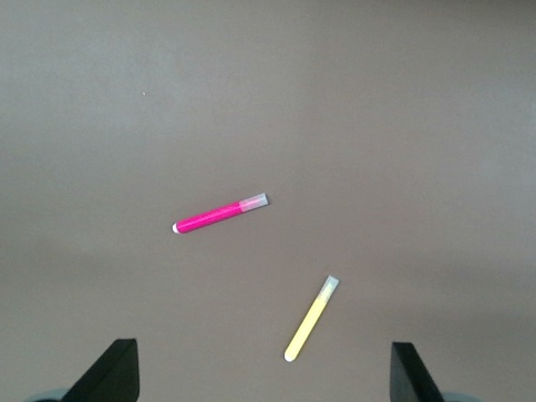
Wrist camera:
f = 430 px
What left/right and up/down correction puts the magenta pen at (x=256, y=202) dead ahead of the jaws?
Answer: The move is 0.040 m left and 0.003 m up.
Question for the scene: gripper goes 0.31 m ahead in its facing direction — is the magenta pen at (x=256, y=202) still beyond it? True or false?
Answer: true
